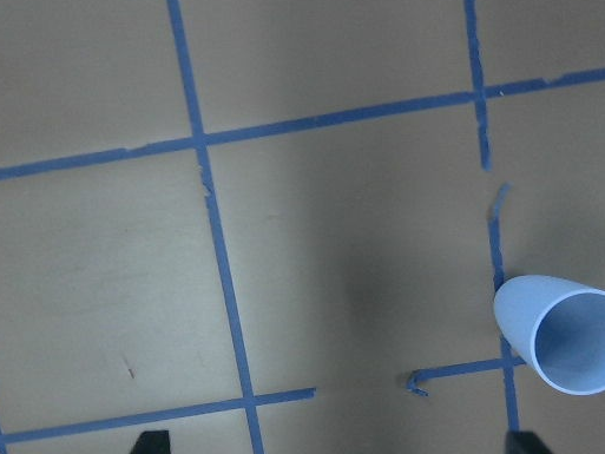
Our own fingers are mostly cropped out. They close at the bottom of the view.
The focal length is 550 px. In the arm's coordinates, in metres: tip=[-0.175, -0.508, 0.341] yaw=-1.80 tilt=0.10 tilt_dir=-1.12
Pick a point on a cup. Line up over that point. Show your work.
Cup: at (574, 331)
Where the gripper would land: (279, 292)
Error right in the picture ≈ 0.254 m
Error up in the picture ≈ -0.036 m
Picture right, in the arm's axes = (cos(yaw), sin(yaw)) = (cos(-1.80), sin(-1.80)) = (-0.227, -0.974)
Picture up, in the arm's axes = (-sin(yaw), cos(yaw)) = (0.974, -0.227)
Move = error right × picture right + error up × picture up = 0.254 × (-0.227, -0.974) + (-0.036) × (0.974, -0.227) = (-0.093, -0.239) m
New position = tip + move = (-0.175, -0.508) + (-0.093, -0.239) = (-0.268, -0.747) m
Distance to move = √((-0.093)² + (-0.239)²) = 0.256 m
Lined up before the move (within 0.02 m)? 0.256 ≥ 0.02, so no
